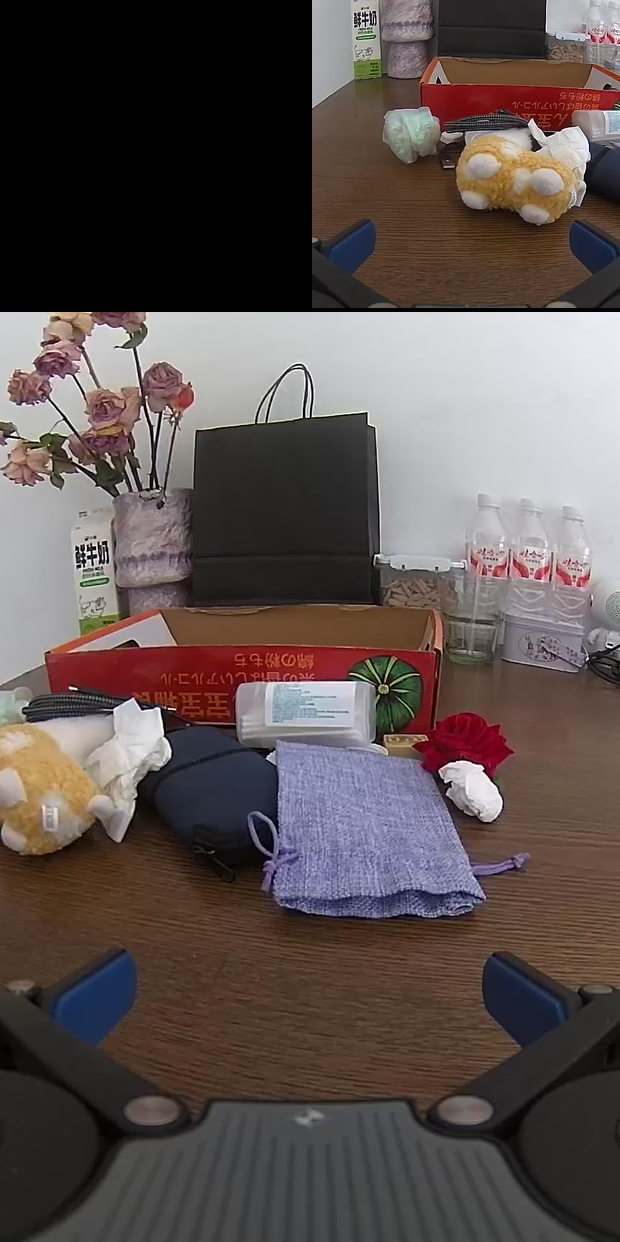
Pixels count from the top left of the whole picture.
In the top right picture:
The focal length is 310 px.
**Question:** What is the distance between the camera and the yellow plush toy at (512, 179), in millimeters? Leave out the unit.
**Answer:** 238

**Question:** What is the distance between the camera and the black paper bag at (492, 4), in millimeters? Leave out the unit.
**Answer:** 661

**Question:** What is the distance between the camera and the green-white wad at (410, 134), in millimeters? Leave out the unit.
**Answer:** 311

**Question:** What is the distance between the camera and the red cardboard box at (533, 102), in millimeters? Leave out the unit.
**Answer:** 392

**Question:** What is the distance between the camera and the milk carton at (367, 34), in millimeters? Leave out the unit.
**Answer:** 697

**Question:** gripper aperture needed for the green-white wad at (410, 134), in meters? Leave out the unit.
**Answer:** 0.06

